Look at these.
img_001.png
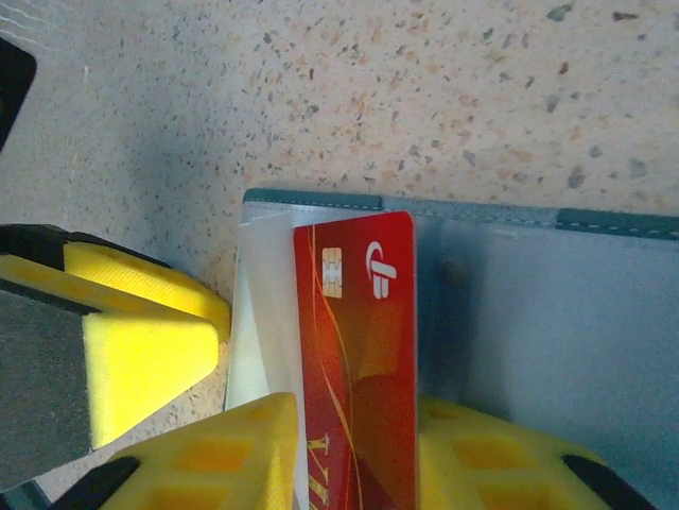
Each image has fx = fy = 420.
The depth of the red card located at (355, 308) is eight centimetres.
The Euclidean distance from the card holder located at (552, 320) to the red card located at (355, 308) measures four centimetres.
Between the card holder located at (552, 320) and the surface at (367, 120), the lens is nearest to the card holder located at (552, 320).
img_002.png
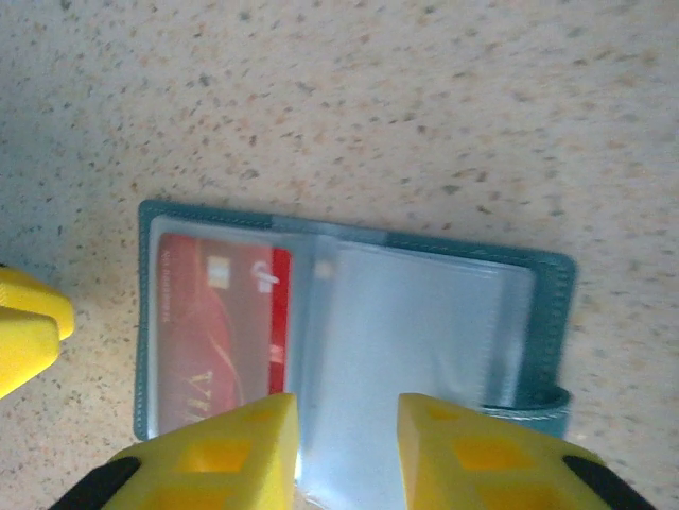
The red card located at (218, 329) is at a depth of fifteen centimetres.
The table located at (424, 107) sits thirteen centimetres from the camera.
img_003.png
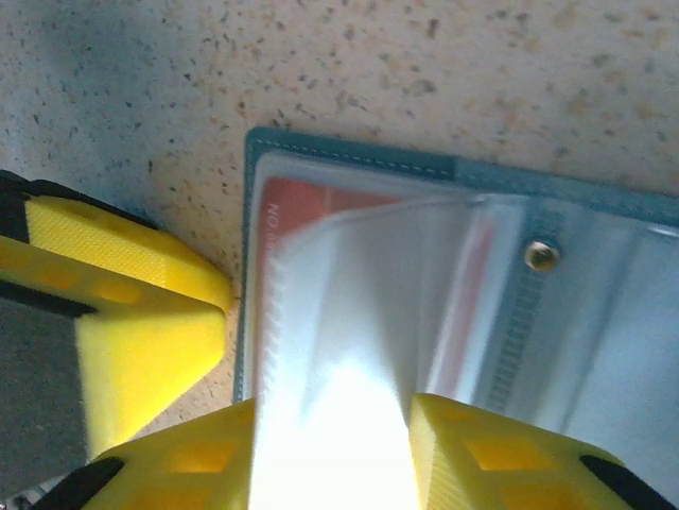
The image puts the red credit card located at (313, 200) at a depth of ten centimetres.
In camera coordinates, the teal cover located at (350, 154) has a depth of ten centimetres.
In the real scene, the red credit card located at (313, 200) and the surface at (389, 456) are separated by seven centimetres, point to point.
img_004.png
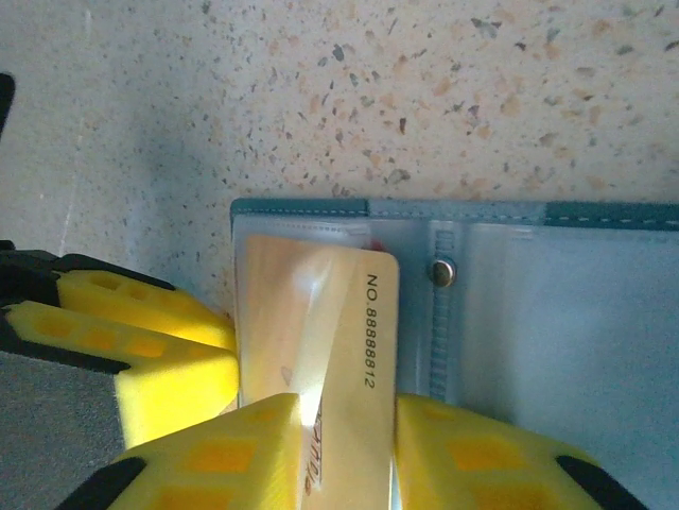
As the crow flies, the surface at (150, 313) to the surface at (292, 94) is eight centimetres.
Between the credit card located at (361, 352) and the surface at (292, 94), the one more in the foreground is the credit card located at (361, 352).
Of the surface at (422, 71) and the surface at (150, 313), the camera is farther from the surface at (150, 313).
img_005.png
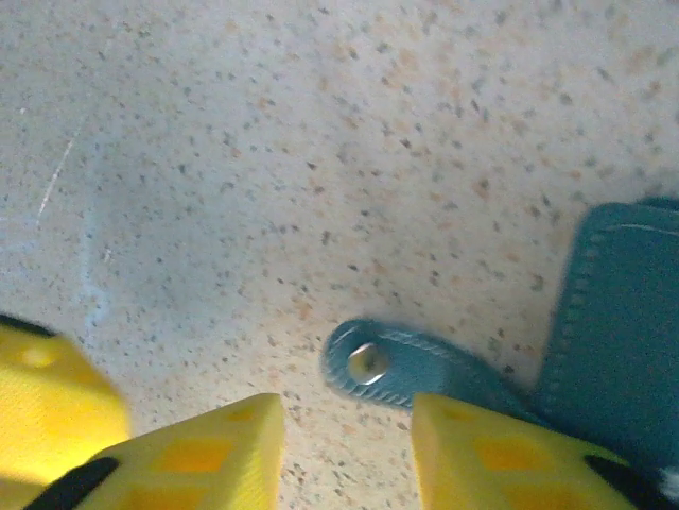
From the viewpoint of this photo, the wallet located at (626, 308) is eight centimetres away.
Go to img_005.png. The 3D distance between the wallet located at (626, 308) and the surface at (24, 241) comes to thirty centimetres.
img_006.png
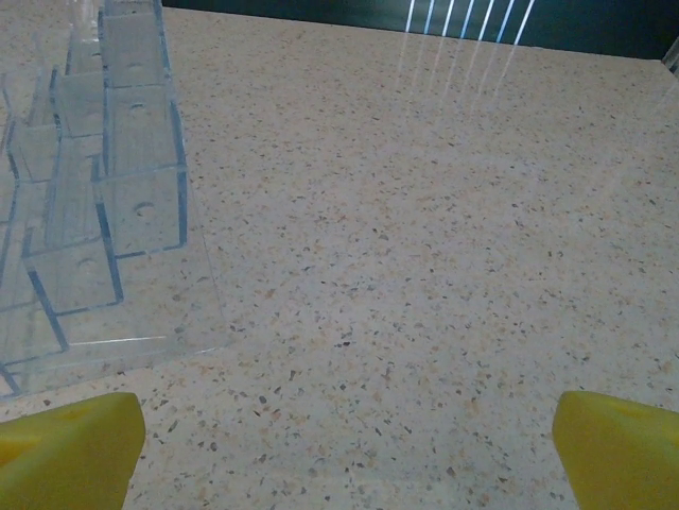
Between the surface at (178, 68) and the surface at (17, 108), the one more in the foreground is the surface at (17, 108).
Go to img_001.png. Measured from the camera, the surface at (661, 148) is seven centimetres away.
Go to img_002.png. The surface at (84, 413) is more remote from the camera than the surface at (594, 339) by seven centimetres.
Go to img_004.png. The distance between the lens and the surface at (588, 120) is seven centimetres.
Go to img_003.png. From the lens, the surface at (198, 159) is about thirteen centimetres away.
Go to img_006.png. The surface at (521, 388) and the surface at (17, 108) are thirty-five centimetres apart.
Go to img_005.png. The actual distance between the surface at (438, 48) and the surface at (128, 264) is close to sixteen centimetres.
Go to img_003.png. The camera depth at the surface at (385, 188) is ten centimetres.
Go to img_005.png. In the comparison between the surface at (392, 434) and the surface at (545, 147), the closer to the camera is the surface at (545, 147).
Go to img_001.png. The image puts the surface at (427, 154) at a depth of ten centimetres.
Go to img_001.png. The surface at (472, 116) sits ten centimetres from the camera.
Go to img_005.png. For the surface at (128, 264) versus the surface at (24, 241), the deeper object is the surface at (24, 241).
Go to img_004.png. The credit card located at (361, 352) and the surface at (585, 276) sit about five centimetres from each other.
